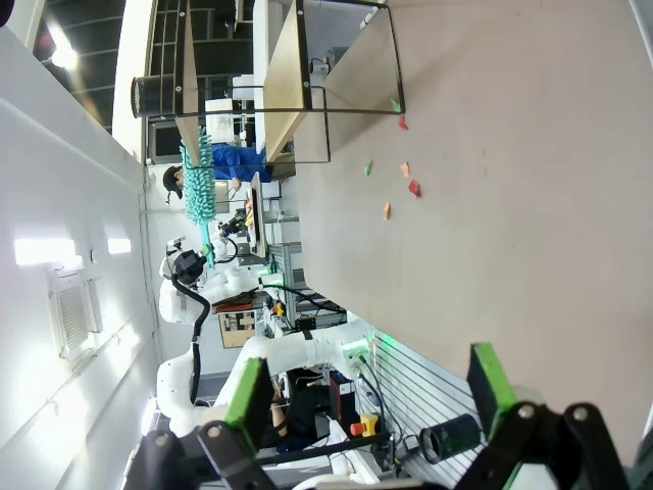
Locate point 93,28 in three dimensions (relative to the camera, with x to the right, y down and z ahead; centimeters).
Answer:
(-323.2, -324.6, 385.5)

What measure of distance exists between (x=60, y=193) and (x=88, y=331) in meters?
1.36

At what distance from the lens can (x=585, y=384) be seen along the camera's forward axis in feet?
0.83

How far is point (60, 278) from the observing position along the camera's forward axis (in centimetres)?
268.8

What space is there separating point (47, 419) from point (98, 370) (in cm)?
117.3

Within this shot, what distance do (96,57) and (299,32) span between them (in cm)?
532.8

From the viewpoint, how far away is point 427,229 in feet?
1.73

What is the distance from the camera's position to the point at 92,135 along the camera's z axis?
3414 mm

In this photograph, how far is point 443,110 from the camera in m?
0.45

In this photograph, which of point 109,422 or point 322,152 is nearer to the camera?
point 322,152

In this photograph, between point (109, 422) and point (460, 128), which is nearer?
point (460, 128)

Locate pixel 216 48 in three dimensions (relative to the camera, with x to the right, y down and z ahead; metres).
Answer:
(-1.610, -3.225, 5.012)

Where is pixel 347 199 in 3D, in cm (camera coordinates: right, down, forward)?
(6.4, -13.4, 86.9)

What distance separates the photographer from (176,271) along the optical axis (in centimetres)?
108.8

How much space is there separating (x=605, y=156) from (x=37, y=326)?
123.91 inches

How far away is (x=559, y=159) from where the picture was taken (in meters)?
0.27

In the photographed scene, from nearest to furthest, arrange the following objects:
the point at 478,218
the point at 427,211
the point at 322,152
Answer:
the point at 478,218
the point at 427,211
the point at 322,152

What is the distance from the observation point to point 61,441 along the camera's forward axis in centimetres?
214.9

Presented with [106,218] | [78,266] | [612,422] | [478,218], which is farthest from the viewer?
[106,218]

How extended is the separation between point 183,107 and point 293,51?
0.579 feet

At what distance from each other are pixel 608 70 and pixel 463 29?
0.714ft

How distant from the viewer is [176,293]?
1.10m
